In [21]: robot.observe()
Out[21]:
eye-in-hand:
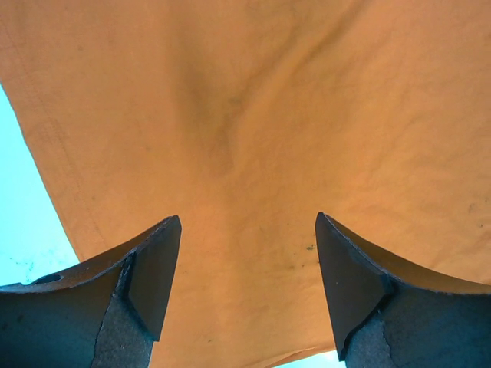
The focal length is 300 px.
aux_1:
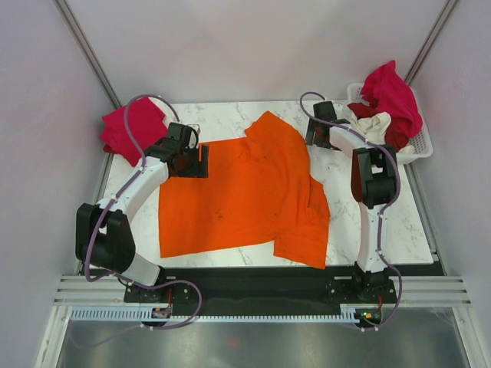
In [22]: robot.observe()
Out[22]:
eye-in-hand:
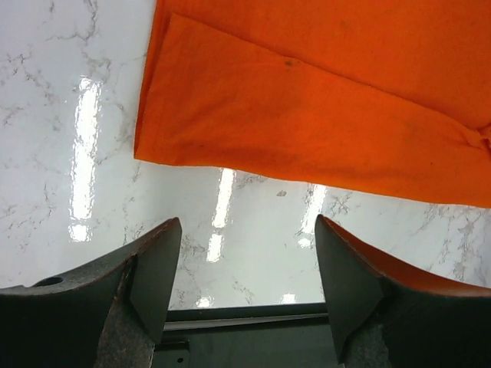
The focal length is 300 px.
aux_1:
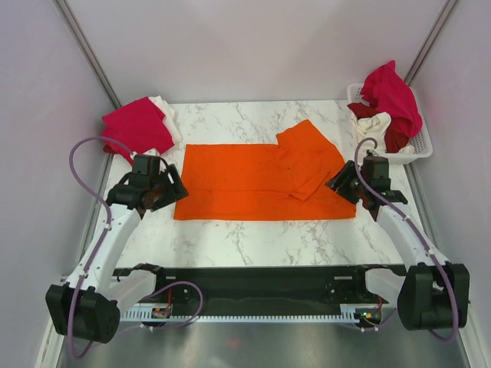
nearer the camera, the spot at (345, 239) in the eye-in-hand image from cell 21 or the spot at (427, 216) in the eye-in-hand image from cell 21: spot at (345, 239) in the eye-in-hand image from cell 21
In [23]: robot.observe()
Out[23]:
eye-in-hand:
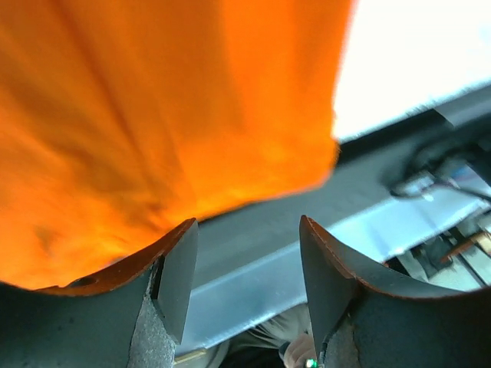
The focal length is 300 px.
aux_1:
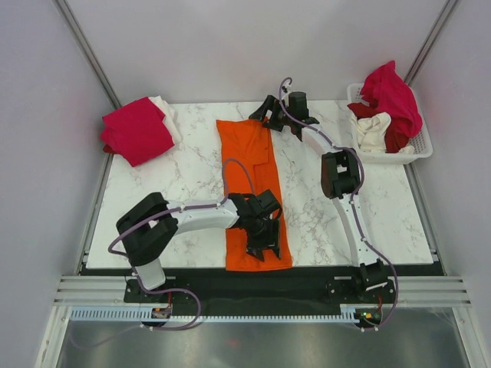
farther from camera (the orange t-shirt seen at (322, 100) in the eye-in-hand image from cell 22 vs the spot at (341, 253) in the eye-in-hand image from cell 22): orange t-shirt seen at (322, 100) in the eye-in-hand image from cell 22
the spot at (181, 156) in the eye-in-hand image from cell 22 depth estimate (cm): 26.3
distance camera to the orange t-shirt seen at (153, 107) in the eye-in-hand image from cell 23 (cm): 11.0
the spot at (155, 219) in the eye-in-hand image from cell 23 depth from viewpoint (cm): 15.6
